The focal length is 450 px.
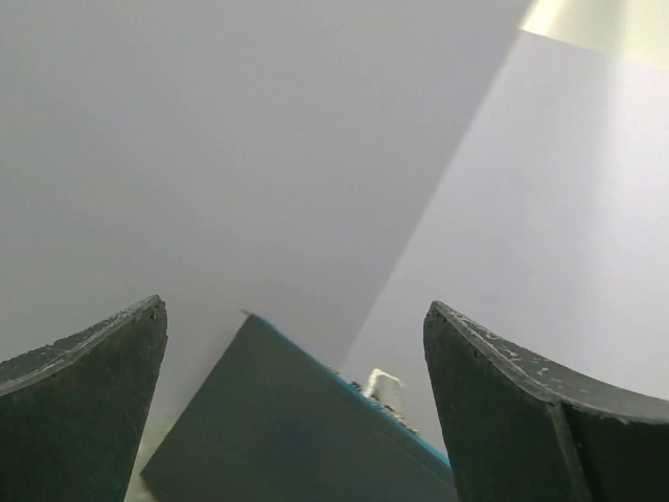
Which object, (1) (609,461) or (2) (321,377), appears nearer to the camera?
(1) (609,461)

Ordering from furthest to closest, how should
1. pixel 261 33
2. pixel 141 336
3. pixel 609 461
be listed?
pixel 261 33 > pixel 141 336 > pixel 609 461

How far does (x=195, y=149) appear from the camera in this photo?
57.7 cm

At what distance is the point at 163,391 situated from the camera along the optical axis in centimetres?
75.6

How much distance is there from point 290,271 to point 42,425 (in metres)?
0.74

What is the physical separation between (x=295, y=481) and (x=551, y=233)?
61.9 centimetres

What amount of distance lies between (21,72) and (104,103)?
0.263 feet

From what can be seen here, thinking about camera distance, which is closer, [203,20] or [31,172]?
[31,172]

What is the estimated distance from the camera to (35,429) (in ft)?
0.25

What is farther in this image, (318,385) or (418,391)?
(418,391)

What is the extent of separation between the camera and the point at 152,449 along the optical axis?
72.3 centimetres

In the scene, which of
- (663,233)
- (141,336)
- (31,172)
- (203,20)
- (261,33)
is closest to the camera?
(141,336)

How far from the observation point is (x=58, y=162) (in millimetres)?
474

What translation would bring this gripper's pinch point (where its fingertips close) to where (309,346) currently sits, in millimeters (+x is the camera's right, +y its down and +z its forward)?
(-42, 191, 837)

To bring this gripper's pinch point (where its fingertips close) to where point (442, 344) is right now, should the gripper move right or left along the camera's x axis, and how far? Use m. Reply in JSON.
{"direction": "right", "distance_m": 0.044}

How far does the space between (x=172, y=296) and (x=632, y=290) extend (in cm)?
74.4

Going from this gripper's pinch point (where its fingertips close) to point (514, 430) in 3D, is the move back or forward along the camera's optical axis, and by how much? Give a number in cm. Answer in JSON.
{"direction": "back", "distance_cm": 6.5}

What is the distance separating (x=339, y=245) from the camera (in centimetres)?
88.1

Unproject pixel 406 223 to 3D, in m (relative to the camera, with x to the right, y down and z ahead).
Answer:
(0.154, -0.060, 0.993)

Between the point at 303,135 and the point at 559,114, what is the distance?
19.86 inches

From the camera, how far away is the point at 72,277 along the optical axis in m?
0.55

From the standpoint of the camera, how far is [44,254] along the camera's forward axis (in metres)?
0.51

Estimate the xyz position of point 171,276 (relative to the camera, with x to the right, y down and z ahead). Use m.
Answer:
(-0.239, 0.038, 0.651)

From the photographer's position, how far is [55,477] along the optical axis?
8.2cm

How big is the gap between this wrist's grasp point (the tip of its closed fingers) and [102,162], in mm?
455

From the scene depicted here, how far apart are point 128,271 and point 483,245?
0.67 metres

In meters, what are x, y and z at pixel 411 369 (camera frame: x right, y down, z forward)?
(0.169, 0.263, 1.008)
